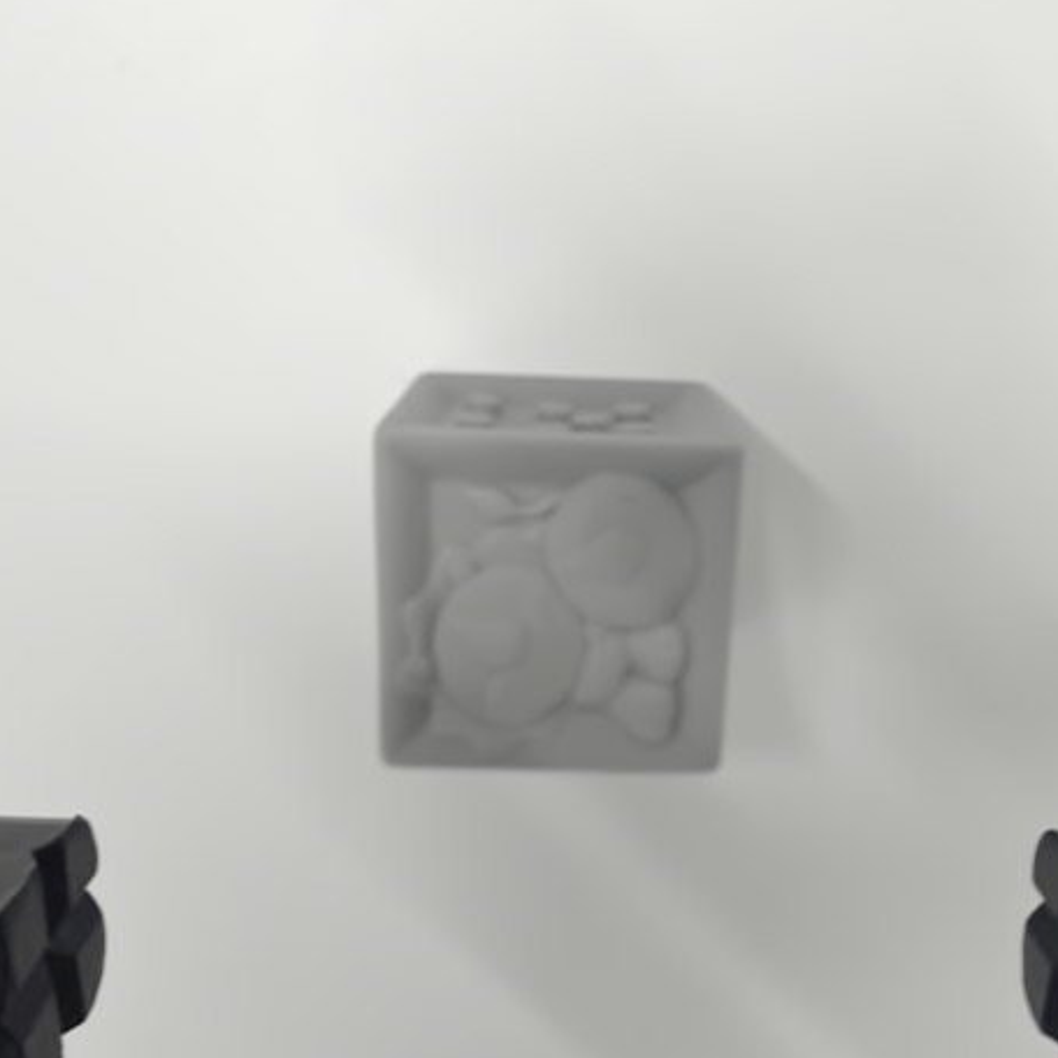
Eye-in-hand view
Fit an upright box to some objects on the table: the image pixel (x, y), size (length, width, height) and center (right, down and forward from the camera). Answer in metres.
- gray cube block: [558, 555]; [0.055, 0.054, 0.052]; [0.005, 0.005, 0.201] m

